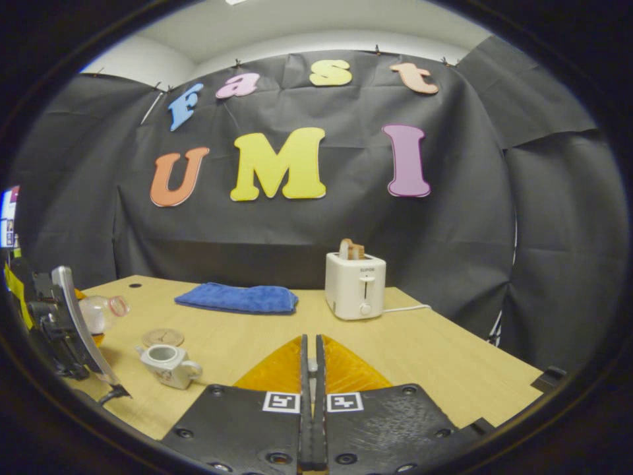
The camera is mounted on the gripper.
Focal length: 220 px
The estimated depth of the spot at <330, 177> from the camera is 74 centimeters.
Of the spot at <368, 266> and the spot at <397, 279>, the one sitting further away is the spot at <397, 279>.
From where the picture was taken, the spot at <245, 99> is about 78 centimeters away.
Taking depth into account, the spot at <245, 99> and the spot at <330, 177> are 62 centimeters apart.
Of the spot at <206, 322> and the spot at <362, 253>, the lower depth value goes to the spot at <206, 322>.
The camera is separated from the spot at <356, 303> by 50 centimeters.
distance from the spot at <206, 322> to the spot at <356, 303> is roughly 37 centimeters
The vector from the spot at <397, 279> to the spot at <362, 253> has a length of 28 centimeters.
